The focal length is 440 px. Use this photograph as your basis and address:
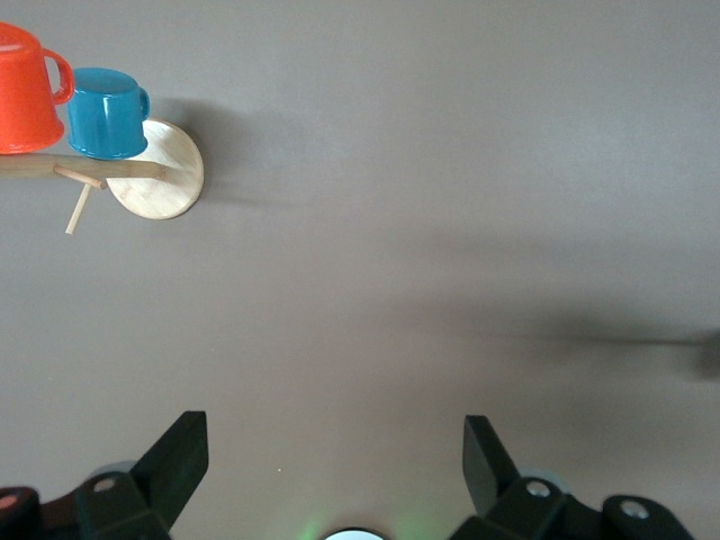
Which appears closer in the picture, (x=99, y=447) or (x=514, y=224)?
(x=514, y=224)

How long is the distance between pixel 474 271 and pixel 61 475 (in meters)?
0.72

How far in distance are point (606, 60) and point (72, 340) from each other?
0.84 metres

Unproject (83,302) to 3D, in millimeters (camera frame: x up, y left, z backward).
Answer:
(-40, 409, -633)

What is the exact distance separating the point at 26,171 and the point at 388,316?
441 mm

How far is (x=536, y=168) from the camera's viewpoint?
581mm

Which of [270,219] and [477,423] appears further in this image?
[270,219]

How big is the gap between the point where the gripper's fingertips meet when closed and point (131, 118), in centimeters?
42.7

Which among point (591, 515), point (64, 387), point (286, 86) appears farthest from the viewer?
point (64, 387)

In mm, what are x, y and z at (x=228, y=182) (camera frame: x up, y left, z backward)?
(125, 183, -592)

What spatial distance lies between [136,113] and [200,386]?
39.6 centimetres

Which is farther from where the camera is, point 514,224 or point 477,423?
point 514,224

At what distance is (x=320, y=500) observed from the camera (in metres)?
0.70

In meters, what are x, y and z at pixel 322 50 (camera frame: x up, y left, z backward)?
(0.287, 0.053, -0.553)

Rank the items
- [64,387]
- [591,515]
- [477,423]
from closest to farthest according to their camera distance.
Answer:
[591,515], [477,423], [64,387]

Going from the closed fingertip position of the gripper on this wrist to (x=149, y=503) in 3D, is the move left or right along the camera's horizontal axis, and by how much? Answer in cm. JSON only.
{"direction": "left", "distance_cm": 4.8}

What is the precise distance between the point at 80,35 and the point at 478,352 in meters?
0.68

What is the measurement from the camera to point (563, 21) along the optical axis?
54.1 cm

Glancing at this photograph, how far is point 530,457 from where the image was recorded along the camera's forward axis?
26.63 inches

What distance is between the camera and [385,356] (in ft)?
2.11

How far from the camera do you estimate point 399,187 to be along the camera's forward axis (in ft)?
1.93

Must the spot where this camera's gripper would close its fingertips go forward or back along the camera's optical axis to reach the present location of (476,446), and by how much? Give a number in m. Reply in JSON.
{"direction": "back", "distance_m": 0.031}

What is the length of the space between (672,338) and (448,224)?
37.2 centimetres

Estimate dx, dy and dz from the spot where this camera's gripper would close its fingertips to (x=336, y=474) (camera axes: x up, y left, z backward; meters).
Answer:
(-0.254, 0.032, -0.524)

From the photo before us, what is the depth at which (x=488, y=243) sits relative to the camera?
605mm

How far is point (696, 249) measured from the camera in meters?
0.60

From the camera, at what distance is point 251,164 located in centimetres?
58.6
